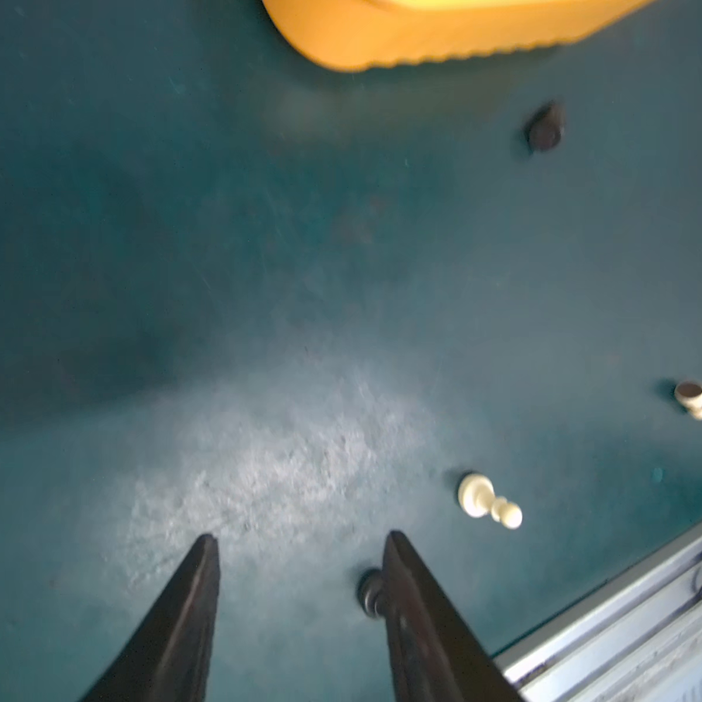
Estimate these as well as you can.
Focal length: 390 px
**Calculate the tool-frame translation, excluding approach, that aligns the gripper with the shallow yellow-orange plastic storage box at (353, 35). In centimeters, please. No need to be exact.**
right by 2, up by 12

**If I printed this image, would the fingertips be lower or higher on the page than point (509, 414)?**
lower

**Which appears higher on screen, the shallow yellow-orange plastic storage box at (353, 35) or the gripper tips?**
the shallow yellow-orange plastic storage box at (353, 35)

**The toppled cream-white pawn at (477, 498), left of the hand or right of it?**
right

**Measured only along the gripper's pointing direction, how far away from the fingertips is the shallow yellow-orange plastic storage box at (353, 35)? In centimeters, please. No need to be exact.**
13

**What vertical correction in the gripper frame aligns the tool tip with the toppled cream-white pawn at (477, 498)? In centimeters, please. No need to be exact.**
down by 8

